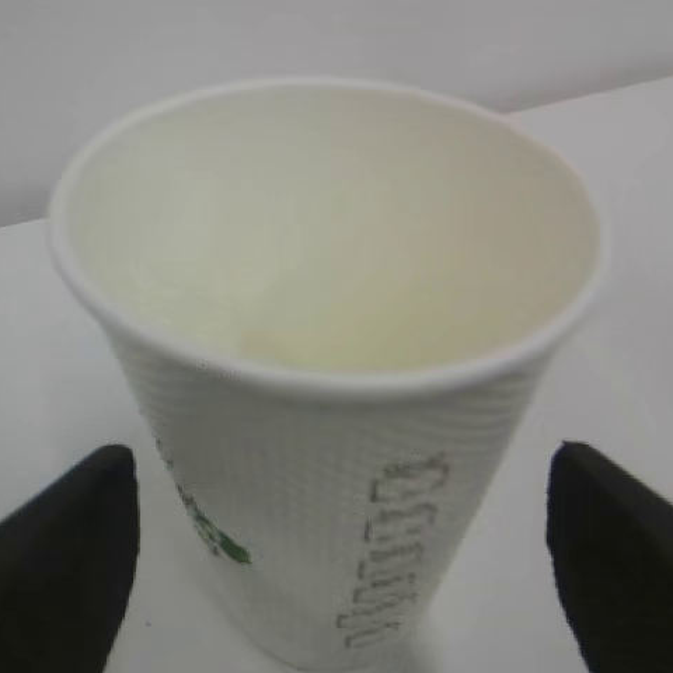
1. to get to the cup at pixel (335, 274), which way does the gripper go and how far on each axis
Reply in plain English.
Approximately 0.002 m to the left, 0.022 m up and 0.059 m forward.
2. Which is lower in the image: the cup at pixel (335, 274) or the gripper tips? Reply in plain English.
The gripper tips are lower in the image.
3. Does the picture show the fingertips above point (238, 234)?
No.
